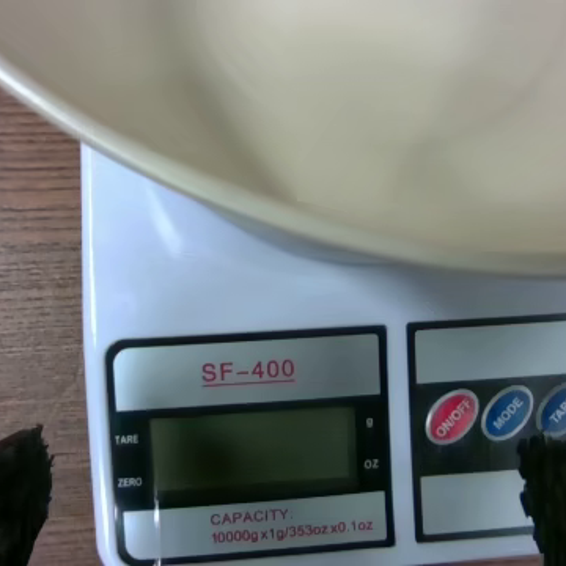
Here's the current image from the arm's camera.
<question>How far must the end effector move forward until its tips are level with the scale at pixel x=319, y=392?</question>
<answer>3 centimeters.</answer>
